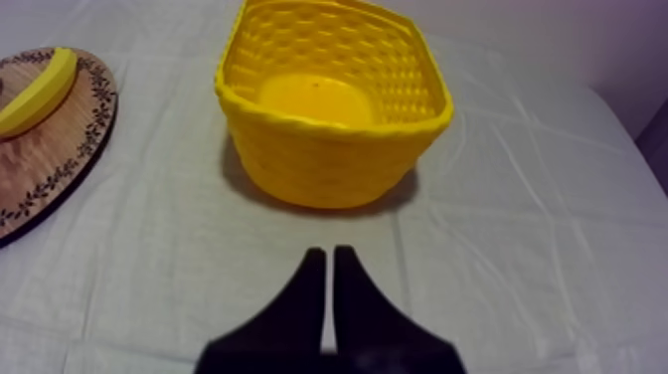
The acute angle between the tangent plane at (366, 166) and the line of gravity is 8 deg.
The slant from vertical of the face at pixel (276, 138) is 12 deg.
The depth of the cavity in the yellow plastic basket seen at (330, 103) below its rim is 10.4 centimetres.
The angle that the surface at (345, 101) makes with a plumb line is 89 deg.
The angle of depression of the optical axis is 48 deg.
